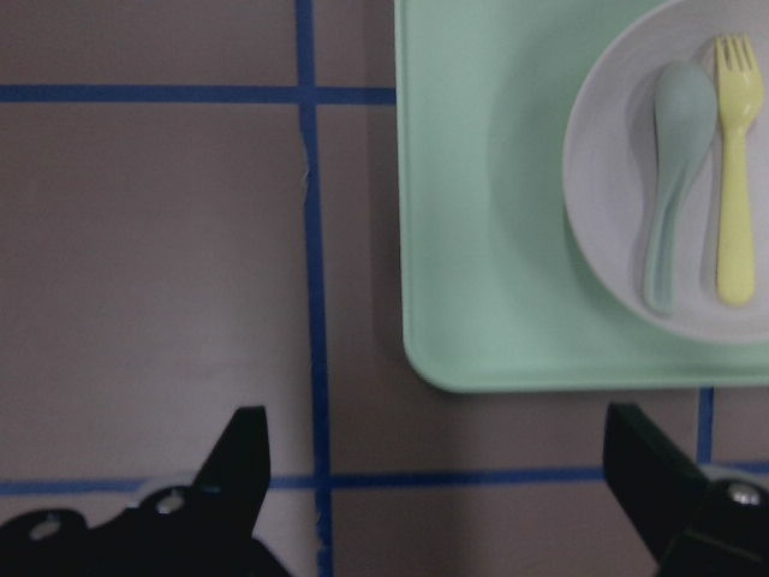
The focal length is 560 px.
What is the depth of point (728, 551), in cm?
8.3
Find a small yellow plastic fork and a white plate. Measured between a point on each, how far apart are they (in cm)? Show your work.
Small yellow plastic fork: pixel (740, 84), depth ≈ 32.1 cm
White plate: pixel (609, 150), depth ≈ 33.0 cm
Gap in the image plane ≈ 8.1 cm
Depth gap = 33.0 - 32.1 = 0.9 cm
Total distance = sqrt(gap in the image plane^2 + depth gap^2) = sqrt(8.1^2 + 0.9^2) = 8.1 cm
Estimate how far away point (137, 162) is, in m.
0.323
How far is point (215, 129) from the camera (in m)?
0.324
